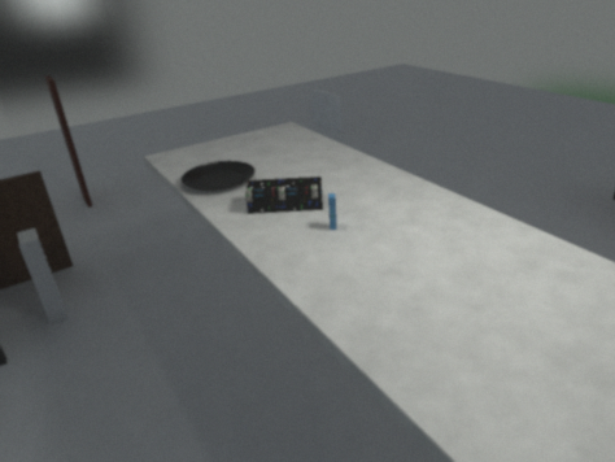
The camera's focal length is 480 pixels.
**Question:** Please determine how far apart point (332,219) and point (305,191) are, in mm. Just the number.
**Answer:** 122

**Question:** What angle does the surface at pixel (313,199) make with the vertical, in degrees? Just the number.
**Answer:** 0

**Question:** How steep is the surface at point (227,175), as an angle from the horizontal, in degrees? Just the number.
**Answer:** 1

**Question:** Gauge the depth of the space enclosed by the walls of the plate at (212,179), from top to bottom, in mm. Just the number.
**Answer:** 17

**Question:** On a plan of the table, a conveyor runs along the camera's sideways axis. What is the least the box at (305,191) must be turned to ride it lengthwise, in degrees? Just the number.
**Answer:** 0

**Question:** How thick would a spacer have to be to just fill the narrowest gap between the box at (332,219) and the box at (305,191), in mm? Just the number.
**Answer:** 81

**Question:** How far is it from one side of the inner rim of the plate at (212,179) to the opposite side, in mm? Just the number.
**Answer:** 197

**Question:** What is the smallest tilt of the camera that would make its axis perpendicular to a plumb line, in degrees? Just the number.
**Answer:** 30

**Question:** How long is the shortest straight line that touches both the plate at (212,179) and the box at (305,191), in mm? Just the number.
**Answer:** 74

